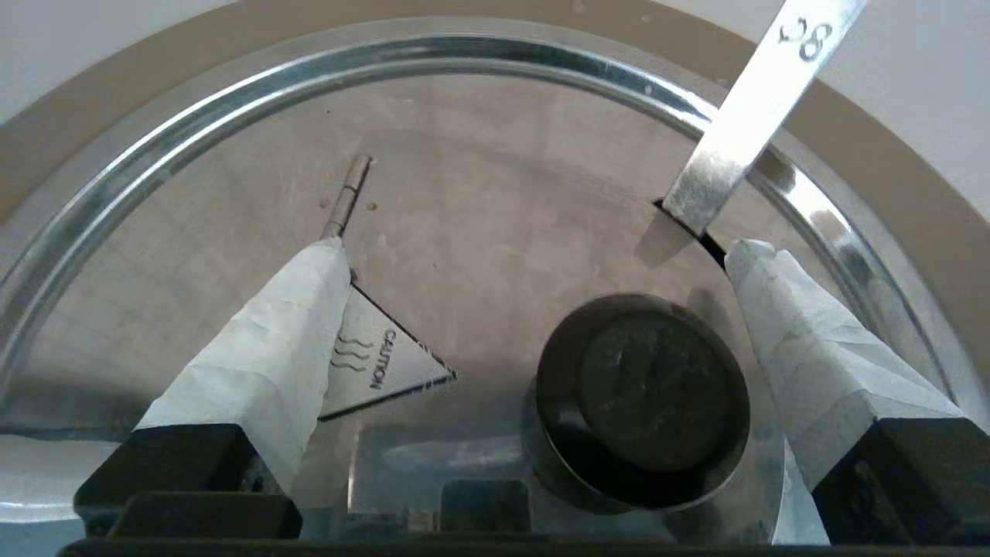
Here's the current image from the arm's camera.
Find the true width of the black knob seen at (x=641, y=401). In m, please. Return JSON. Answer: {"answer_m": 0.044}
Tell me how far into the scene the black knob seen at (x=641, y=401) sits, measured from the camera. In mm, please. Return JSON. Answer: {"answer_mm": 99}
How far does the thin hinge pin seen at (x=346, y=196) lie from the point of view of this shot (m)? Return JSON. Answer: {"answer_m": 0.146}
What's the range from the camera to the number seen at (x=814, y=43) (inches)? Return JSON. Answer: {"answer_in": 4.5}
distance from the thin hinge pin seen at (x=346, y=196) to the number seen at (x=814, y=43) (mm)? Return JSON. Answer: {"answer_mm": 125}
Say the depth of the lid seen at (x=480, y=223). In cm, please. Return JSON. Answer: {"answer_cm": 14.4}
